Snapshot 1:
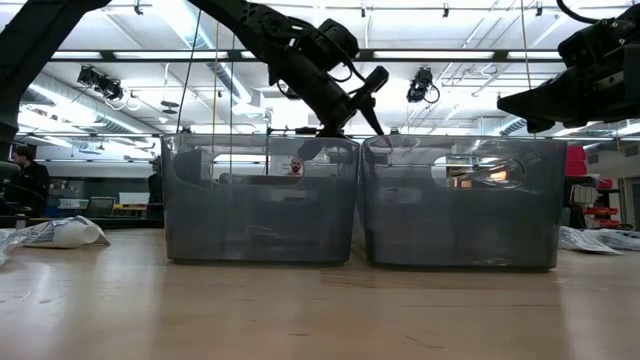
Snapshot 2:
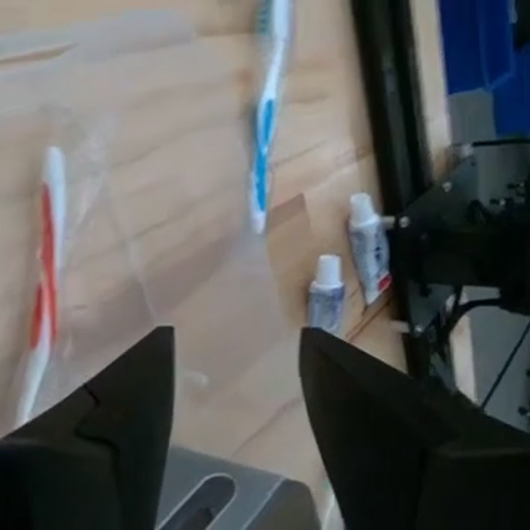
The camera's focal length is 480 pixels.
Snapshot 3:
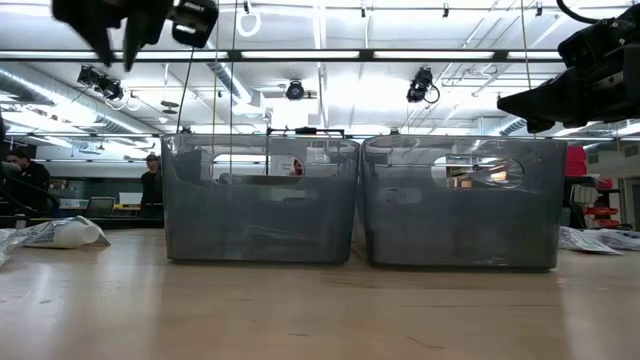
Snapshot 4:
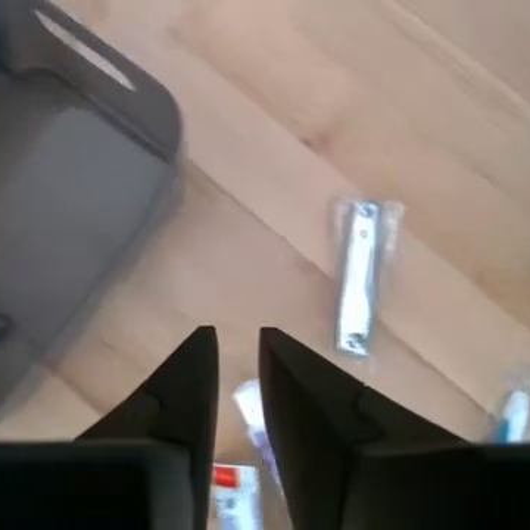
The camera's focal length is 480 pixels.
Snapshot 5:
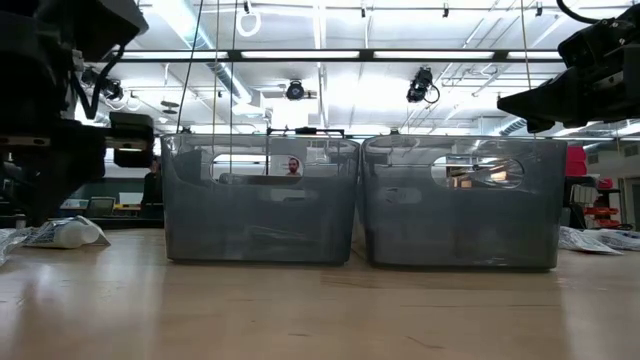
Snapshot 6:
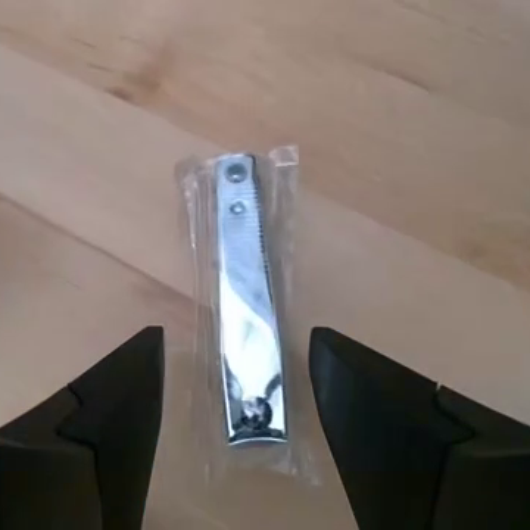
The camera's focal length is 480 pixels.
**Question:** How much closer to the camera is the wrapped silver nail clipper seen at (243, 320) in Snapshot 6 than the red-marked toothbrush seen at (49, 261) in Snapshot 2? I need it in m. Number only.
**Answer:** 0.089

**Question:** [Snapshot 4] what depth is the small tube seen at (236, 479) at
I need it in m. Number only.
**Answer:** 0.235

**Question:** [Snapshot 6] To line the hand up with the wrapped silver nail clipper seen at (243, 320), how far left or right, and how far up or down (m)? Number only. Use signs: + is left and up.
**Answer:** -0.002, 0.000

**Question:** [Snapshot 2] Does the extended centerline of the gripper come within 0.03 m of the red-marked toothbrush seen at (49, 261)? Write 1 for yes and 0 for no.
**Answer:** 0

